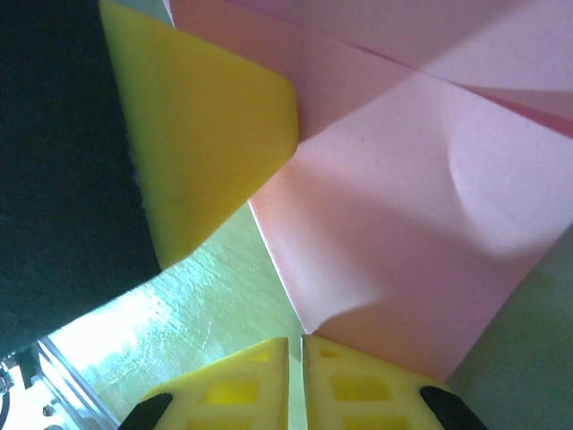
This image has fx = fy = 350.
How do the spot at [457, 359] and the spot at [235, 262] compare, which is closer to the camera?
spot at [457, 359]

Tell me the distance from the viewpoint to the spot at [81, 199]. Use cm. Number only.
4.2

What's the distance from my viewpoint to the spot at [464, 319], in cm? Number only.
6.7

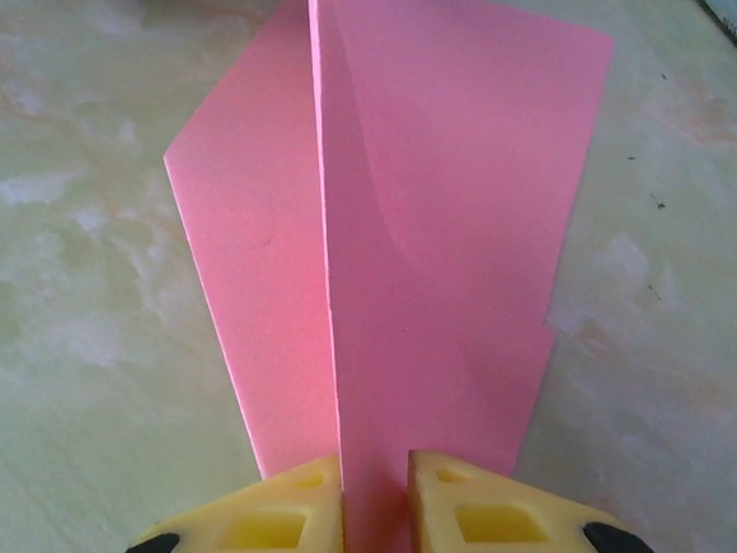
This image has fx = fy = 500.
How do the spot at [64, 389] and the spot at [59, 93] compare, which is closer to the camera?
spot at [64, 389]

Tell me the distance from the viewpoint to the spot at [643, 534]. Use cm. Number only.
10.3

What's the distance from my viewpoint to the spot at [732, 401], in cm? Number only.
12.0

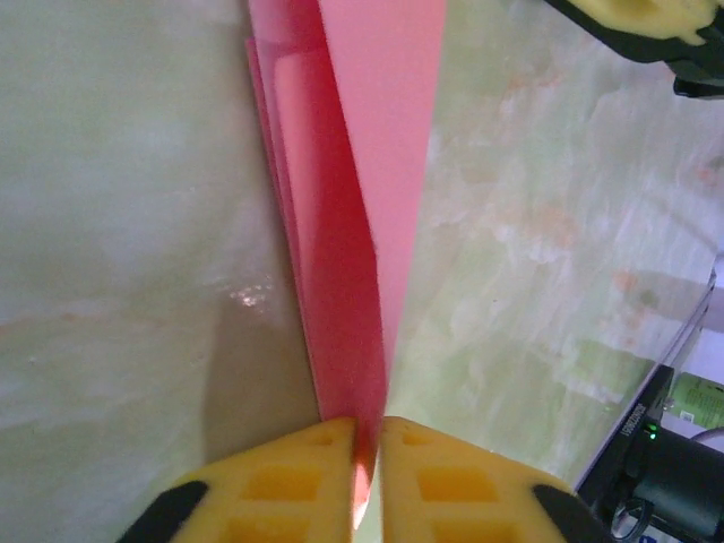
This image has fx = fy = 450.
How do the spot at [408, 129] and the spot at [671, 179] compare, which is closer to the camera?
spot at [408, 129]

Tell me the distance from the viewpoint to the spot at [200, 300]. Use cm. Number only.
6.4

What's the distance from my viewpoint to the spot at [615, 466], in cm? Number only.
30.4

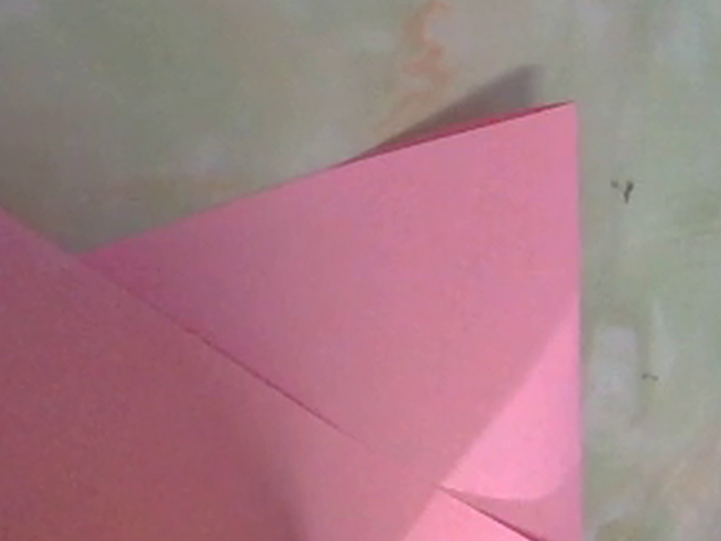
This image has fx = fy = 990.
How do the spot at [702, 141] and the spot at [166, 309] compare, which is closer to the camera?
spot at [166, 309]

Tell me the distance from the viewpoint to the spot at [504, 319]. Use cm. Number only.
11.1

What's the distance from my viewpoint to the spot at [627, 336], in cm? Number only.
13.4

